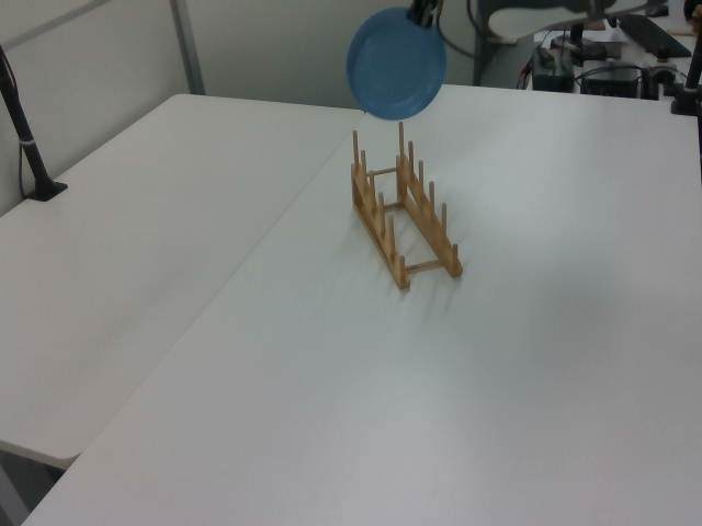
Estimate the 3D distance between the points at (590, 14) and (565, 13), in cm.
3.3
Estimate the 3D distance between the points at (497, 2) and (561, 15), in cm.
8.8
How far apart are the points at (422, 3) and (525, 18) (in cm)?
25.6
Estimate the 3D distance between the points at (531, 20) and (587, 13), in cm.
7.3
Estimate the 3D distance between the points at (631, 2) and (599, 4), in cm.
3.9
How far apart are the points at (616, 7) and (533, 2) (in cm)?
10.7
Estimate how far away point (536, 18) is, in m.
0.93
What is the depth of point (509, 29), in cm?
95.1
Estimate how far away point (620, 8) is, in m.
0.88
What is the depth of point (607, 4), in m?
0.88
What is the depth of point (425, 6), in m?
1.12
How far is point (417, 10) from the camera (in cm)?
117.8
